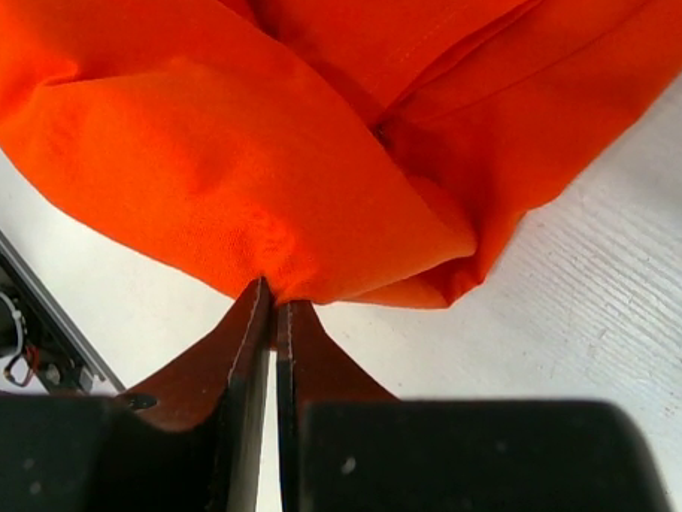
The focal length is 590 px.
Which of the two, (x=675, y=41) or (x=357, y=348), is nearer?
(x=675, y=41)

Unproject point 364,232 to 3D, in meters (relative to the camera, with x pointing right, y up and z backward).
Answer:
(0.006, 0.007, -0.161)

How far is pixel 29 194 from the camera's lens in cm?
51.2

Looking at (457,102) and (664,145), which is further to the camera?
(457,102)

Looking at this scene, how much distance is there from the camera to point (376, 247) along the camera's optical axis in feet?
0.535

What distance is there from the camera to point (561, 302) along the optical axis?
256 millimetres

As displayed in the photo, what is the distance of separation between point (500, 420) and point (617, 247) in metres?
0.228

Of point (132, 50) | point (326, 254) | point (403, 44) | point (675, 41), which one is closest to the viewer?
point (326, 254)

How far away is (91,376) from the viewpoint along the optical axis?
51.3 cm

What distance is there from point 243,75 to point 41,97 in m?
0.063

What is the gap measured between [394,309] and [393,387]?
0.044 meters

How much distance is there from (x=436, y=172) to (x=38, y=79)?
0.163 meters

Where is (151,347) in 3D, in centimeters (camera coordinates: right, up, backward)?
(-14.7, -7.0, -44.6)

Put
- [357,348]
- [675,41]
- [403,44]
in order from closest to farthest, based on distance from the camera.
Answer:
[675,41] < [403,44] < [357,348]

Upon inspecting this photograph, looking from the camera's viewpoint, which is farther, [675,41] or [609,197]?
[609,197]

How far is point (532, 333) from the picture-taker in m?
0.267

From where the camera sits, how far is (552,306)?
10.18 inches

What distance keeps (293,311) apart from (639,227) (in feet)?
0.558

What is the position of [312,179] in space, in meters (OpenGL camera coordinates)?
(-0.008, 0.021, -0.159)

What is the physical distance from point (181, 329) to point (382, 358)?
0.170 meters

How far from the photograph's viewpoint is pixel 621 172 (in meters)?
0.231

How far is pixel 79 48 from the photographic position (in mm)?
163

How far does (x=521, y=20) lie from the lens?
22.8 cm
